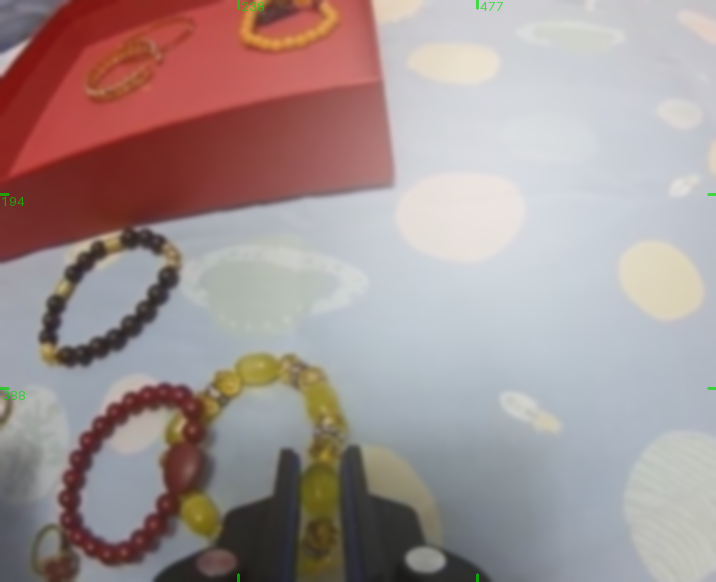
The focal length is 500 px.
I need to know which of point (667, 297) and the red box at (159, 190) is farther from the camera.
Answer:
The red box at (159, 190).
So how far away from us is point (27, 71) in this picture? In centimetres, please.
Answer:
About 27.4 cm.
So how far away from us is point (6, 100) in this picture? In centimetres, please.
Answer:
About 25.6 cm.
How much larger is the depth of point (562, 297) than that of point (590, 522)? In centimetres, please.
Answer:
About 4.0 cm.
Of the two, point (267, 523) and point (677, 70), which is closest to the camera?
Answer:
Point (267, 523).
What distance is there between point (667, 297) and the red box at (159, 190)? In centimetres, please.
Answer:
About 19.9 cm.
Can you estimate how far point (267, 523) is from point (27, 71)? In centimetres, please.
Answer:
About 35.3 cm.
